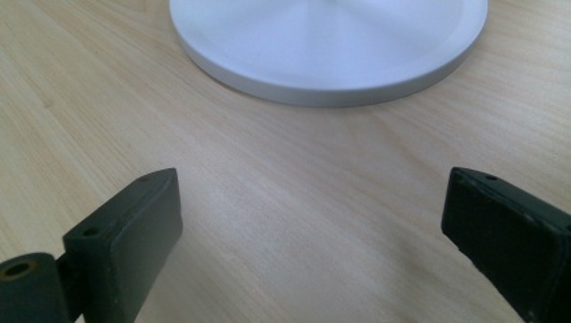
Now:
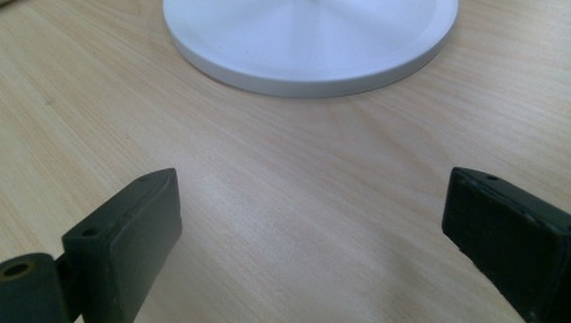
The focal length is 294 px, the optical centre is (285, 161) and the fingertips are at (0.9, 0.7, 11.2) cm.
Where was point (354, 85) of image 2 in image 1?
[373, 95]
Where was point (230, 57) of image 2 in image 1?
[240, 60]
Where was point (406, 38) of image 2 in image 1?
[430, 44]
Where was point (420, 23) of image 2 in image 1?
[447, 28]
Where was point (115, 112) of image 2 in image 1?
[116, 118]
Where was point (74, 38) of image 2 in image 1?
[75, 35]
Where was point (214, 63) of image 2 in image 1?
[222, 67]
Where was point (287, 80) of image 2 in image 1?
[301, 87]
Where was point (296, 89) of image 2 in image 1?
[310, 97]
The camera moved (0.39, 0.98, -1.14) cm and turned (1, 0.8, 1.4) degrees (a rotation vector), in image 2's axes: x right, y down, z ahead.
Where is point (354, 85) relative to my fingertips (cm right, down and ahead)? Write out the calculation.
Match in image 1: (373, 95)
Lens distortion: small
With the camera's turn undone = (373, 95) rotated by (-1, -0.8, -1.4) degrees = (367, 99)
Disparity in y = 99 - 85 = 14 px
Pixels from centre = 99 - 161 = -62 px
Depth = (focal length · move down - pixels from centre · move ahead) / disparity = (294 · 0.98 - (-62) · (-1.14)) / 14 = (288.12 - 70.68) / 14 = 217.44 / 14 = 15.5 cm
Right of the camera = (x - centre x) · depth / focal length = (354 - 285) · 15.5 / 294 = 3.6 cm
Down from the camera = (y - centre y) · depth / focal length = (85 - 161) · 15.5 / 294 = -4.0 cm
Offset = (right, down, depth) - fingertips = (3.6, -4.0, 15.5) - (0.9, 0.7, 11.2) = (2.7, -4.7, 4.3) cm
Is that point where the fingertips would close? no
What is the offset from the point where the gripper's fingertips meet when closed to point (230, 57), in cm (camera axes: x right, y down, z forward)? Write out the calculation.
Match in image 1: (240, 60)
Lens distortion: small
With the camera's turn undone = (240, 60) rotated by (-1, -0.8, -1.4) degrees = (234, 67)
Disparity in y = 67 - 57 = 10 px
Pixels from centre = 67 - 161 = -94 px
Depth = (focal length · move down - pixels from centre · move ahead) / disparity = (294 · 0.98 - (-94) · (-1.14)) / 10 = (288.12 - 107.16) / 10 = 180.96 / 10 = 18.1 cm
Right of the camera = (x - centre x) · depth / focal length = (230 - 285) · 18.1 / 294 = -3.4 cm
Down from the camera = (y - centre y) · depth / focal length = (57 - 161) · 18.1 / 294 = -6.4 cm
Offset = (right, down, depth) - fingertips = (-3.4, -6.4, 18.1) - (0.9, 0.7, 11.2) = (-4.3, -7.1, 6.9) cm
Is that point where the fingertips would close? no
